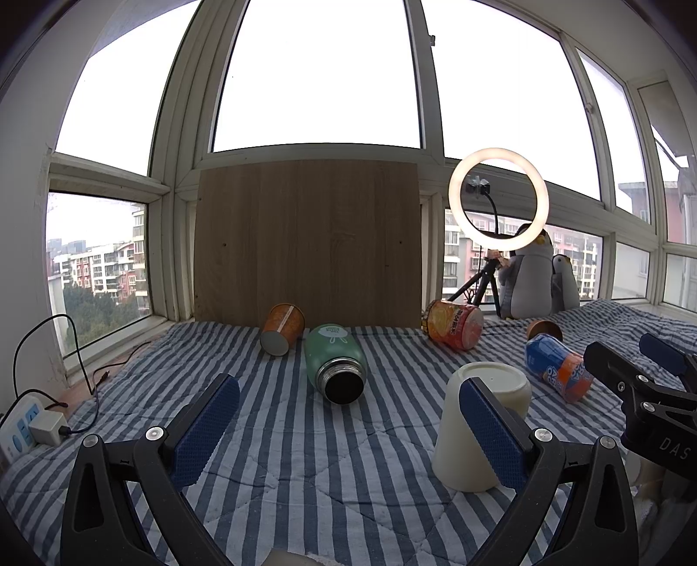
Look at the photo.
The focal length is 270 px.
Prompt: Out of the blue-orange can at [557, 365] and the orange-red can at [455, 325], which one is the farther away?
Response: the orange-red can

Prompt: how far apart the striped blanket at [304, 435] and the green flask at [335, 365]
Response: approximately 0.09 m

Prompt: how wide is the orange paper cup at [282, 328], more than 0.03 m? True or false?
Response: true

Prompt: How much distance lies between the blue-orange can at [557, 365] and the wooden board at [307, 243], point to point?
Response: approximately 0.53 m

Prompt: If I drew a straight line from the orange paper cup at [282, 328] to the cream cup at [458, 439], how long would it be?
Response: approximately 0.33 m

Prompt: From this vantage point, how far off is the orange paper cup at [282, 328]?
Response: approximately 0.43 m

